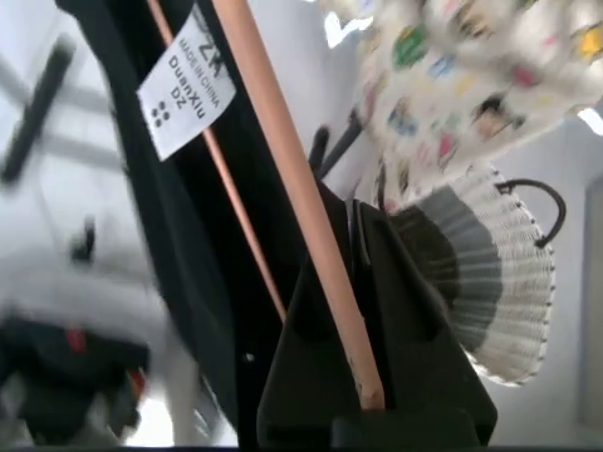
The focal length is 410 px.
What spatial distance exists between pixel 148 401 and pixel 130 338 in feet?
0.41

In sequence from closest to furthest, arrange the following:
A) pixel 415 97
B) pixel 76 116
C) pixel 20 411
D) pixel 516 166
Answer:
1. pixel 415 97
2. pixel 20 411
3. pixel 76 116
4. pixel 516 166

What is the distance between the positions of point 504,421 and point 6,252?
1.44m

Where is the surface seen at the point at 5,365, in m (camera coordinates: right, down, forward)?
(-0.557, 0.264, 0.778)

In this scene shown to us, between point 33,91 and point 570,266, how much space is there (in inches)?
67.46

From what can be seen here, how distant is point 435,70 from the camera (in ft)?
1.51

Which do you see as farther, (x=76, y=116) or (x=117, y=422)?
(x=76, y=116)

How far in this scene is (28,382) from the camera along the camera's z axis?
78.7 cm

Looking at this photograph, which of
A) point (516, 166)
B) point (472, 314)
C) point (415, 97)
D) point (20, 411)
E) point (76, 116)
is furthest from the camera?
point (516, 166)

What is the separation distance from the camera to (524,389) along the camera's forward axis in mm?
1214

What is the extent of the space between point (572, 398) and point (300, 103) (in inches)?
49.36

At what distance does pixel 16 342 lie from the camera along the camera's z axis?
77.8 centimetres

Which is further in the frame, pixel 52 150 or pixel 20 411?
pixel 52 150

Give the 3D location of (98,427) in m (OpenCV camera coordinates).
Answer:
(-0.394, 0.392, 0.798)

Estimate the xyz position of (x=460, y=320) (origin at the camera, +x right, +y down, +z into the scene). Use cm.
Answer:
(39.3, 23.4, 99.4)

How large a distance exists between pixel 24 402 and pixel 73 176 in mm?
564

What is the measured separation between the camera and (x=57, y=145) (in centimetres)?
109.5

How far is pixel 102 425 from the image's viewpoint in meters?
0.80

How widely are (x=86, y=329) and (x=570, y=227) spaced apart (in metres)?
1.48

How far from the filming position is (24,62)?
111.5 centimetres

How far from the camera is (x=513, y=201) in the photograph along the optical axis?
32.11 inches

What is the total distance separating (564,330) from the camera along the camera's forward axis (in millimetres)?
1276

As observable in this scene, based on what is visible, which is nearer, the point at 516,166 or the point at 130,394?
the point at 130,394
